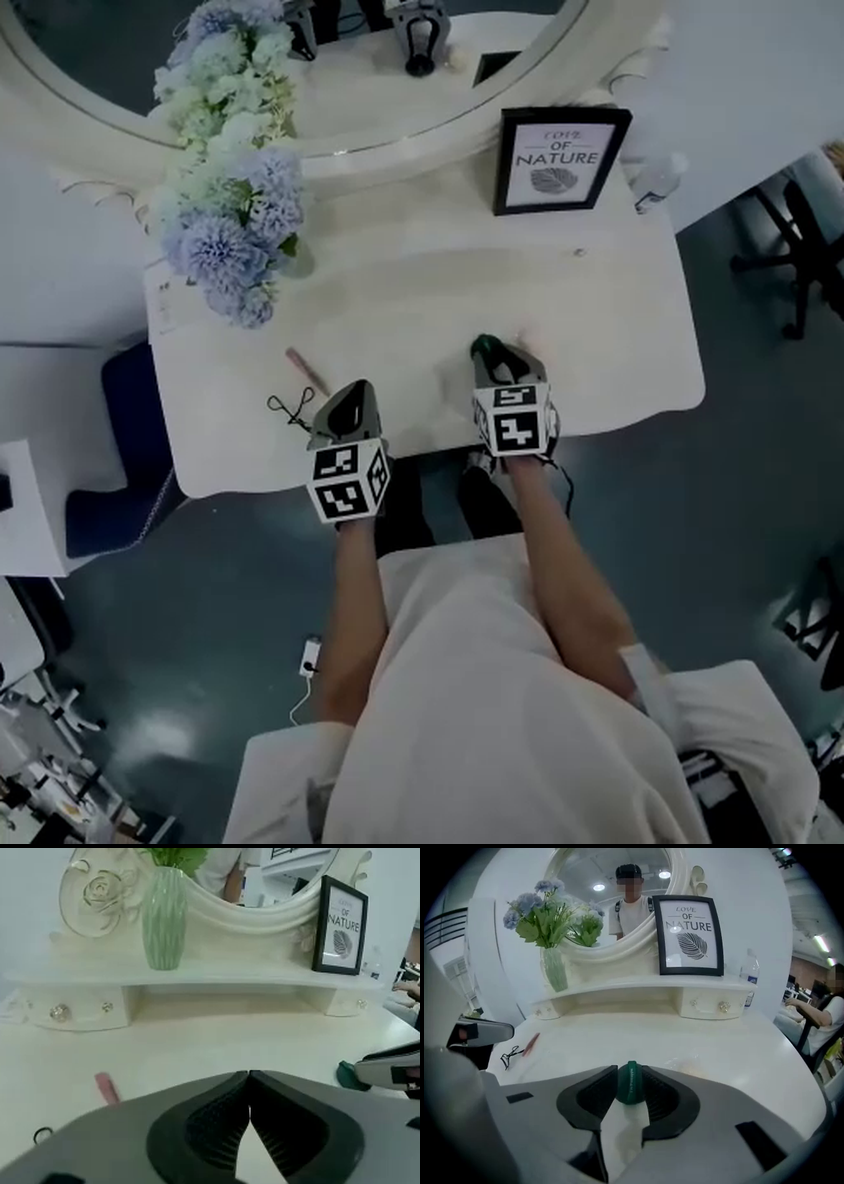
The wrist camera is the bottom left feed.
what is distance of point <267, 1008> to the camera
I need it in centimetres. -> 35.5 centimetres
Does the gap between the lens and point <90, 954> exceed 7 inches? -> yep
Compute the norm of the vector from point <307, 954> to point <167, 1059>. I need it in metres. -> 0.371 metres
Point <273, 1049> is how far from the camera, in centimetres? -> 25.6 centimetres
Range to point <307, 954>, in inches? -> 14.2 inches
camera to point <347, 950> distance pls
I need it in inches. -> 12.1 inches
